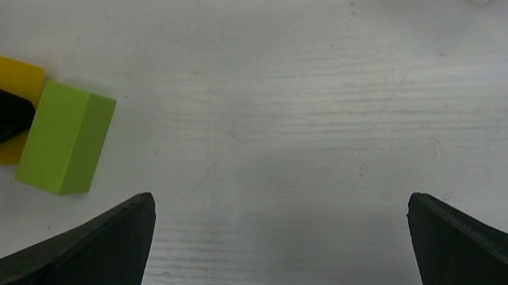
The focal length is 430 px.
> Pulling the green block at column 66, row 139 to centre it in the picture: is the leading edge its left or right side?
right
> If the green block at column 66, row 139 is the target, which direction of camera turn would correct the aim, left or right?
left
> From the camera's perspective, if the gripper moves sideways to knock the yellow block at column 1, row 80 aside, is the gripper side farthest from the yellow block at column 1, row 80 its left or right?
right
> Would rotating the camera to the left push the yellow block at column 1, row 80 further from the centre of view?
no
